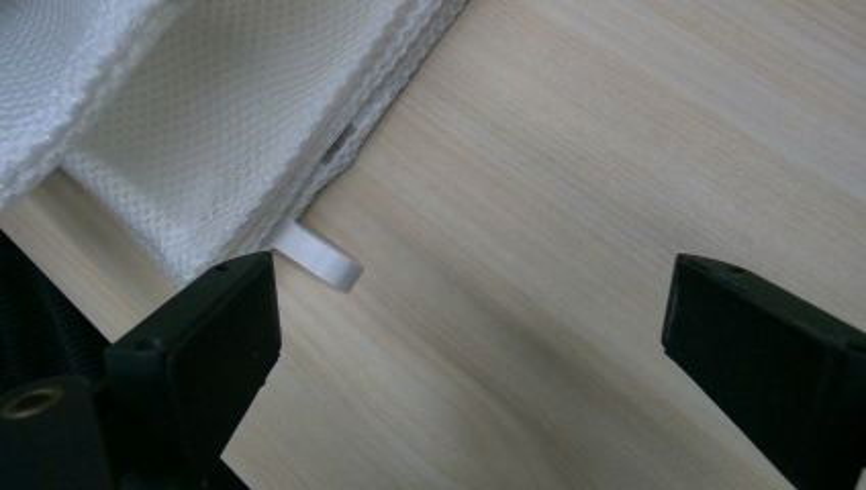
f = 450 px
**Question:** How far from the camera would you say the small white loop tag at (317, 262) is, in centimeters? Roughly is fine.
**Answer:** Roughly 15 centimeters.

